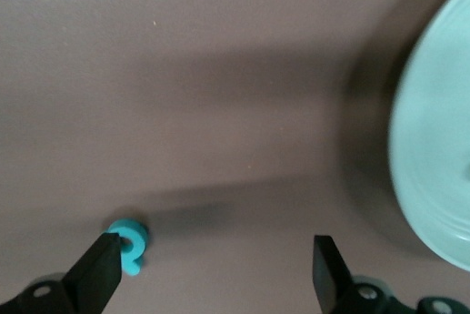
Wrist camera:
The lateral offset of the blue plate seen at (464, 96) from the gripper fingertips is 13.5 cm right.
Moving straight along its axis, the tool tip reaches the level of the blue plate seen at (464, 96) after 3.8 cm.
